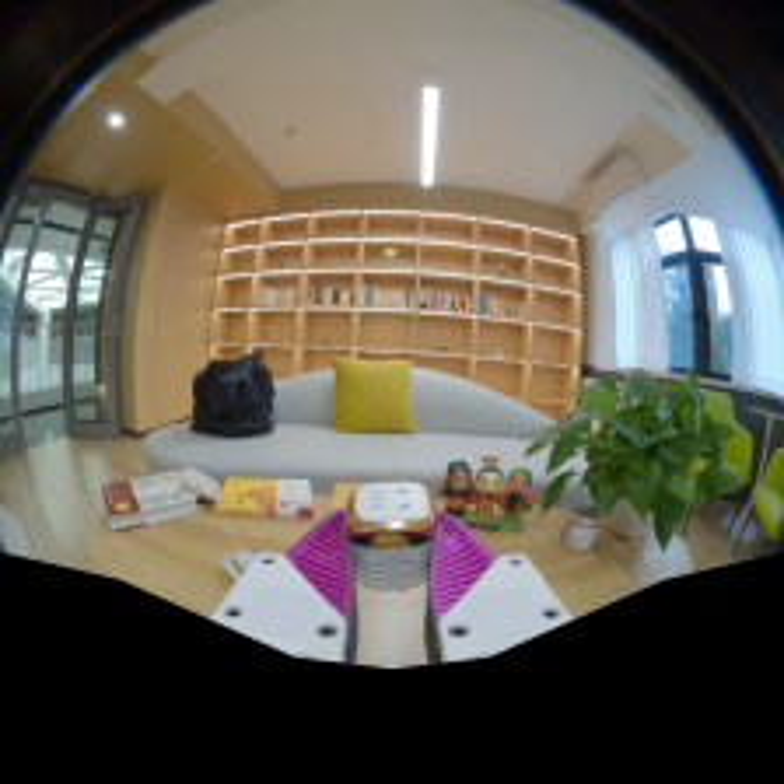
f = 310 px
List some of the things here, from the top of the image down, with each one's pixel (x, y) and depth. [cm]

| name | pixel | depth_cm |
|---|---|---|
| wooden bookshelf | [495, 302] | 283.4 |
| yellow pillow | [369, 393] | 145.2 |
| black backpack | [229, 397] | 108.0 |
| light gray sofa | [456, 418] | 153.0 |
| colorful figurine | [456, 488] | 55.7 |
| colorful figurine | [519, 491] | 53.0 |
| yellow book | [253, 495] | 56.0 |
| colorful figurine | [488, 502] | 55.8 |
| small white jar | [582, 526] | 42.5 |

